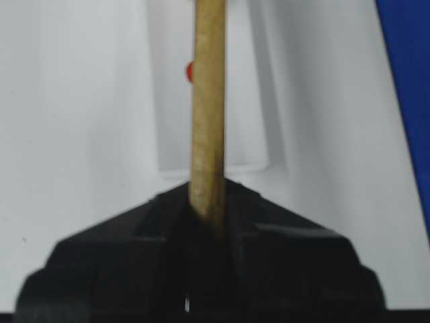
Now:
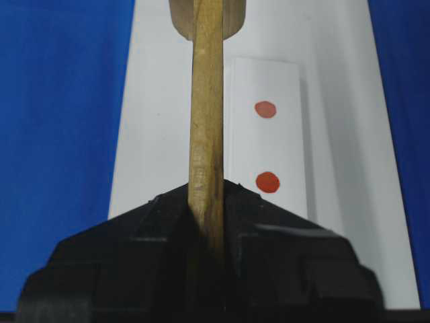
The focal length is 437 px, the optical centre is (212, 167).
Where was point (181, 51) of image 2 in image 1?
out of view
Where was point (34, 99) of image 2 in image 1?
out of view
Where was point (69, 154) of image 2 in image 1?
out of view
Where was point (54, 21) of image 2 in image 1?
out of view
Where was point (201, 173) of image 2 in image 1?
moved
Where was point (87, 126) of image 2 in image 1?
out of view
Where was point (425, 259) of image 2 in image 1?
[397, 59]
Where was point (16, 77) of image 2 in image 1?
out of view
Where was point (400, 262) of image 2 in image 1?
[368, 66]
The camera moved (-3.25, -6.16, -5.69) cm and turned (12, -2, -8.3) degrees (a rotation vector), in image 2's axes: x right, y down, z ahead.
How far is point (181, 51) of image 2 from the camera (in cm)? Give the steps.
Same point in image 1: out of view, so can't triangulate
Estimated depth ≈ 39.3 cm
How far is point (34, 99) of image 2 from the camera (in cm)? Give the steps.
Same point in image 1: out of view, so can't triangulate
Estimated depth ≈ 35.5 cm
